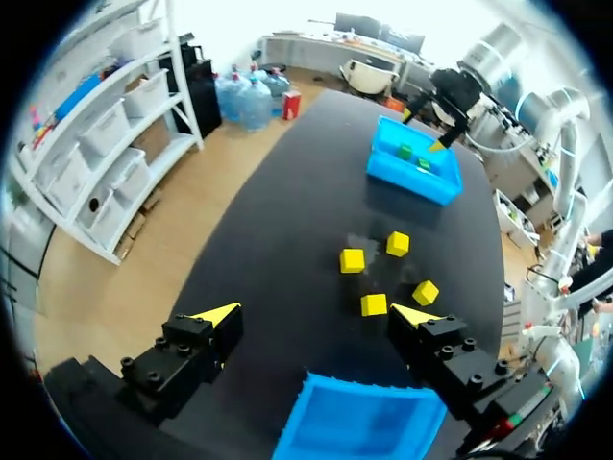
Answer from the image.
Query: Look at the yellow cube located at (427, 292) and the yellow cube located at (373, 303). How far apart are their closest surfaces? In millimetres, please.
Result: ~67 mm
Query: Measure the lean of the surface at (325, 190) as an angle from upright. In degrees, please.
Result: ~90 deg
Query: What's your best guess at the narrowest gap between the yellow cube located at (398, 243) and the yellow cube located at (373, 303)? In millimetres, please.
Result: ~82 mm
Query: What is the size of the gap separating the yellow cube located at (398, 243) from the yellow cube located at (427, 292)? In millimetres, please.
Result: ~58 mm
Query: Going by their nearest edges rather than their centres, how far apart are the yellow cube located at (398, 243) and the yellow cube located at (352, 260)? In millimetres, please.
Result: ~57 mm
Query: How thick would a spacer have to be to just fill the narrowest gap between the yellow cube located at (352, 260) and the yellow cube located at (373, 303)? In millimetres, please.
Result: ~40 mm
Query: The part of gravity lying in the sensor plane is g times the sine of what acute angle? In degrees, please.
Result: ~28 deg
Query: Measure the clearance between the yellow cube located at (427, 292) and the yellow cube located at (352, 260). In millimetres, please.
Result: ~105 mm
